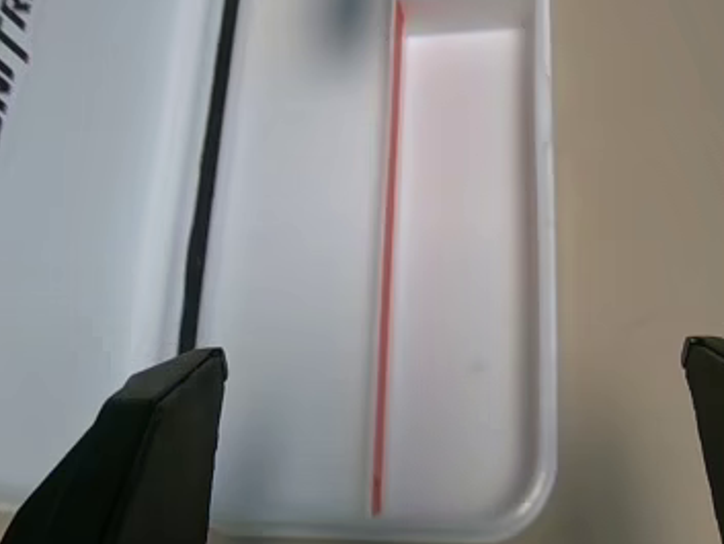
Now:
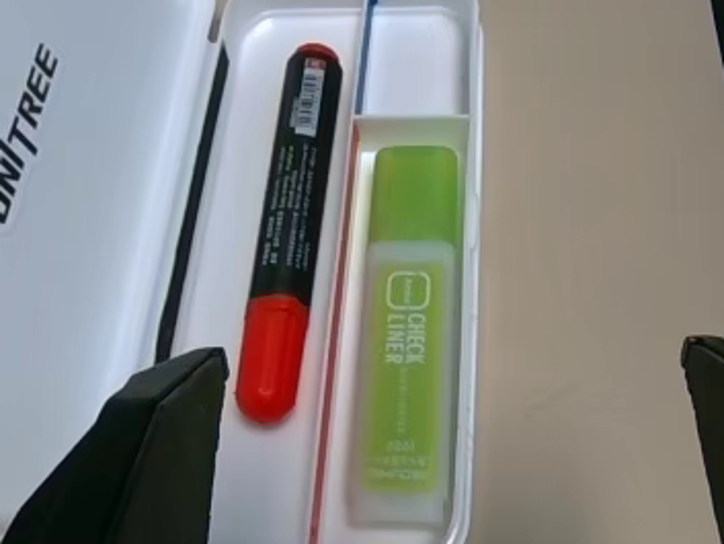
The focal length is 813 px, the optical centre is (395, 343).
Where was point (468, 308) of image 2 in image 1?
[543, 215]
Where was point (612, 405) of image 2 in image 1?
[719, 322]
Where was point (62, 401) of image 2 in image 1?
[81, 348]
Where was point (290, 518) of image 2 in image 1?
[348, 468]
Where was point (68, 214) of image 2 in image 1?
[71, 130]
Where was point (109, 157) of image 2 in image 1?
[115, 59]
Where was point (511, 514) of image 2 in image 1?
[604, 454]
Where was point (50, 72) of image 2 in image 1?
out of view
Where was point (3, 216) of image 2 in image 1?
out of view
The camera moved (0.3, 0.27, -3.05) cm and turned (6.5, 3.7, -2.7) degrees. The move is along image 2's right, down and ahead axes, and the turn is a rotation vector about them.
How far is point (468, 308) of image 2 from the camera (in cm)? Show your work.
Match in image 1: (543, 215)
Lens distortion: small
Corrected for the turn = (543, 215) rotated by (-6.5, -3.7, 2.7) degrees = (492, 315)
Shift in x = 492 - 468 = 24 px
Pixels from centre = 492 - 395 = 97 px
Depth = (focal length · move right - pixels from centre · move ahead) / shift = (813 · 0.3 - 97 · (-3.05)) / 24 = (243.9 - (-295.85)) / 24 = 539.75 / 24 = 22.5 cm
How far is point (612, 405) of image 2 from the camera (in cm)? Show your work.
Match in image 1: (719, 322)
Lens distortion: small
Corrected for the turn = (719, 322) rotated by (-6.5, -3.7, 2.7) degrees = (659, 428)
Shift in x = 659 - 612 = 47 px
Pixels from centre = 659 - 395 = 264 px
Depth = (focal length · move right - pixels from centre · move ahead) / shift = (813 · 0.3 - 264 · (-3.05)) / 47 = (243.9 - (-805.2)) / 47 = 1049.1 / 47 = 22.3 cm
